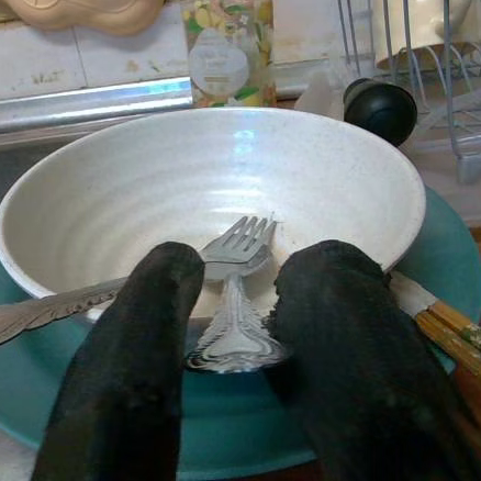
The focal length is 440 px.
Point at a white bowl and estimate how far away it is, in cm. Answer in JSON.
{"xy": [154, 179], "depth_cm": 24.2}
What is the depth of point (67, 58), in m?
0.525
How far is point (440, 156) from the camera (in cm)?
28.9
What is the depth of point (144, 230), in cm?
23.3
